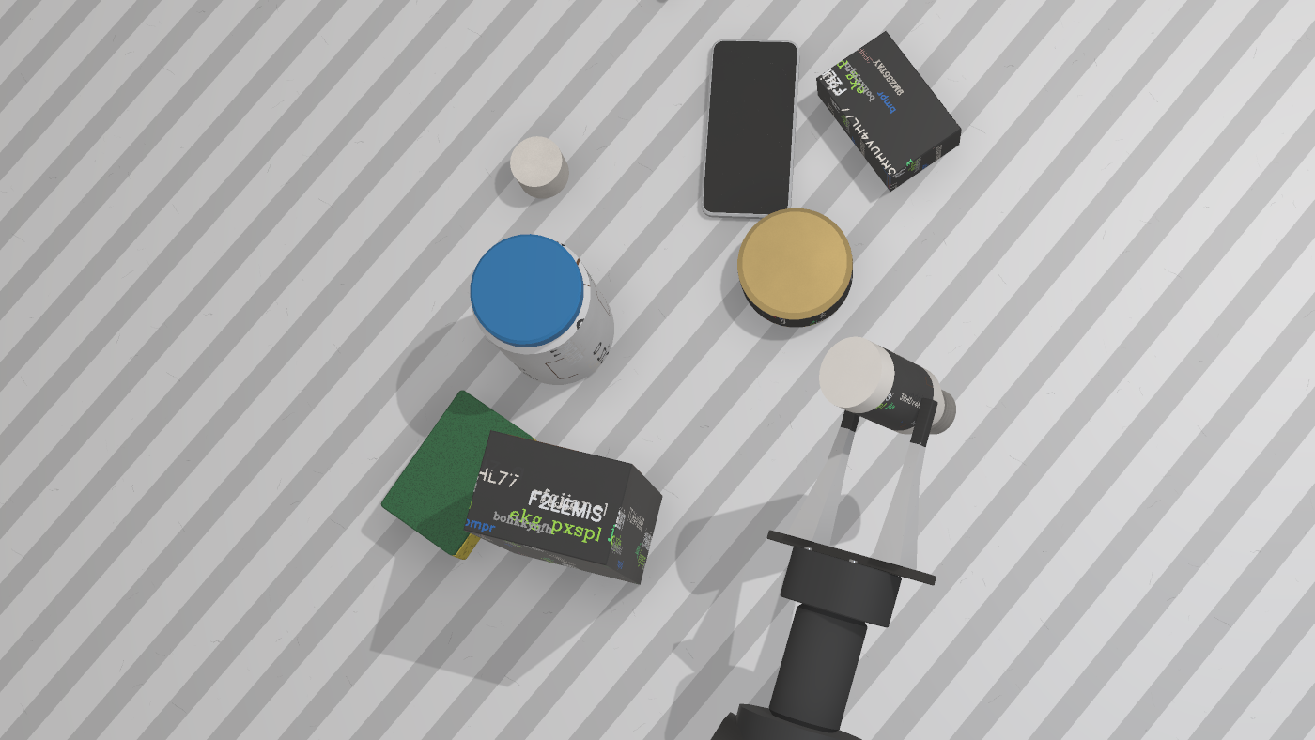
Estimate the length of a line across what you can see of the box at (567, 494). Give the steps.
True span ~ 8.0 cm
Endpoints: (550, 562), (578, 451)
Span in pixels = sqrt((578 - 550)**2 + (562 - 451)**2) = 114 px
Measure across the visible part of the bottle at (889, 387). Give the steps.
True span ~ 4.2 cm
Endpoints: (873, 420), (904, 358)
Span in pixels = sqrt((904 - 873)**2 + (420 - 358)**2) = 69 px
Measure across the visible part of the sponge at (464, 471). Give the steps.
True span ~ 10.4 cm
Endpoints: (420, 534), (503, 417)
Span in pixels = sqrt((503 - 420)**2 + (534 - 417)**2) = 143 px
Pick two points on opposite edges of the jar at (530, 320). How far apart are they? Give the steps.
True span ~ 8.3 cm
Endpoints: (501, 350), (585, 267)
Span in pixels = sqrt((585 - 501)**2 + (350 - 267)**2) = 118 px
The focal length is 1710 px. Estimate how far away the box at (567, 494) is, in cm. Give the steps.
Distance = focal length * true span / span in pixels = 1710 * 8.0 / 114 = 120.0 cm
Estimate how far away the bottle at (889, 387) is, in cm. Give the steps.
Distance = focal length * true span / span in pixels = 1710 * 4.2 / 69 = 104.1 cm
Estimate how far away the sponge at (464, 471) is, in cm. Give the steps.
Distance = focal length * true span / span in pixels = 1710 * 10.4 / 143 = 124.4 cm
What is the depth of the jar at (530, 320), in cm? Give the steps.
Distance = focal length * true span / span in pixels = 1710 * 8.3 / 118 = 120.3 cm
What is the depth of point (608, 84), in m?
1.343
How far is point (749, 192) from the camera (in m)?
1.303
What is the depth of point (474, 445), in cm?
125.6
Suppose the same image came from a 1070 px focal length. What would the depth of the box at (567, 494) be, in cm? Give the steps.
Distance = focal length * true span / span in pixels = 1070 * 8.0 / 114 = 75.1 cm
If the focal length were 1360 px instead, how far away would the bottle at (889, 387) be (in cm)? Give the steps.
Distance = focal length * true span / span in pixels = 1360 * 4.2 / 69 = 82.8 cm
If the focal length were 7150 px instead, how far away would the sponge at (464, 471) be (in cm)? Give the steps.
Distance = focal length * true span / span in pixels = 7150 * 10.4 / 143 = 520.0 cm
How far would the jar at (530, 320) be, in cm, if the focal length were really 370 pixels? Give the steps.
Distance = focal length * true span / span in pixels = 370 * 8.3 / 118 = 26.0 cm
